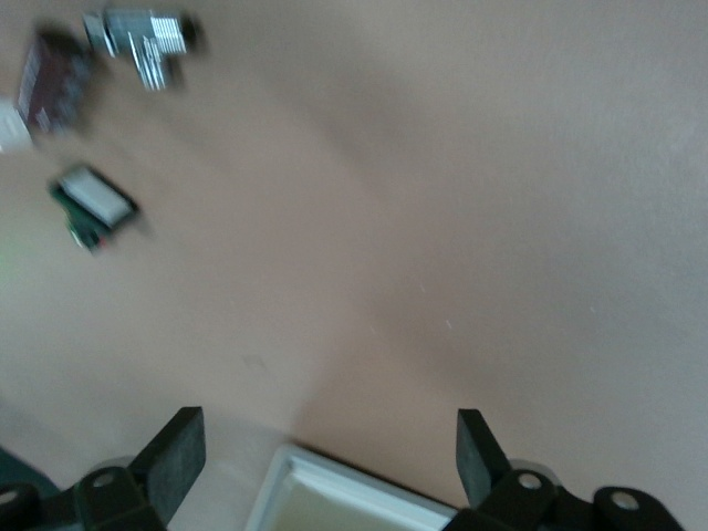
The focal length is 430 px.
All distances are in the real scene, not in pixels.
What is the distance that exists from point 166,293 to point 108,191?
0.098 meters

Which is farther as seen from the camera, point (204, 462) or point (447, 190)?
point (447, 190)

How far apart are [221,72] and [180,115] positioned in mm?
43

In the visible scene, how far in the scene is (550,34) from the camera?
0.207m

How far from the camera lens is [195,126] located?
0.277m

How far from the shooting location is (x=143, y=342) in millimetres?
412

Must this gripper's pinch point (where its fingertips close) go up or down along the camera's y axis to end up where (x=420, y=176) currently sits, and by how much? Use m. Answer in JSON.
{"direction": "up", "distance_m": 0.119}

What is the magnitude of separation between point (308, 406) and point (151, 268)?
0.618 ft

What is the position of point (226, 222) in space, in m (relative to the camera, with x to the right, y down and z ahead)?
(-0.096, -0.035, 0.313)

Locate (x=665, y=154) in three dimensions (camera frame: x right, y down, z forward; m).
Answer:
(0.162, -0.061, 0.223)

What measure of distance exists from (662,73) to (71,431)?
2.243ft

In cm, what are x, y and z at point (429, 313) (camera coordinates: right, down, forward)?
(5.3, 3.2, 31.4)

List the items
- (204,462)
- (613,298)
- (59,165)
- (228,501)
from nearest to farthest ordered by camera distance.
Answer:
(204,462) → (613,298) → (59,165) → (228,501)

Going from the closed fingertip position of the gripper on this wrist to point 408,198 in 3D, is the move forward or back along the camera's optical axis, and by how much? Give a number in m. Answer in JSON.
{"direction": "forward", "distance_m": 0.106}

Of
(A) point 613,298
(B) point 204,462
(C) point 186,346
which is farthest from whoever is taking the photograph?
(C) point 186,346

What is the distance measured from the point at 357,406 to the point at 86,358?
0.964ft

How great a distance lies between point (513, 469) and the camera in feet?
0.368

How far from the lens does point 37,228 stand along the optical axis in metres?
0.362

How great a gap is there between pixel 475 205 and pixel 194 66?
189 millimetres

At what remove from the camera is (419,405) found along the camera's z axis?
37.1 centimetres

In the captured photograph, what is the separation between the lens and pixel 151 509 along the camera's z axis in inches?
3.51

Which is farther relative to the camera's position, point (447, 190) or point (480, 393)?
point (480, 393)

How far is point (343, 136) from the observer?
25.8cm

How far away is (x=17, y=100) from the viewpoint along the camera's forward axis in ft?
0.972

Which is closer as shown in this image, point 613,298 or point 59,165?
point 613,298

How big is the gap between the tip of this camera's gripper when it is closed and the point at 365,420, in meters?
0.248

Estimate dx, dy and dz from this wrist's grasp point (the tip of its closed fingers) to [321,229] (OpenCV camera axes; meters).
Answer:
(-0.015, -0.090, 0.133)
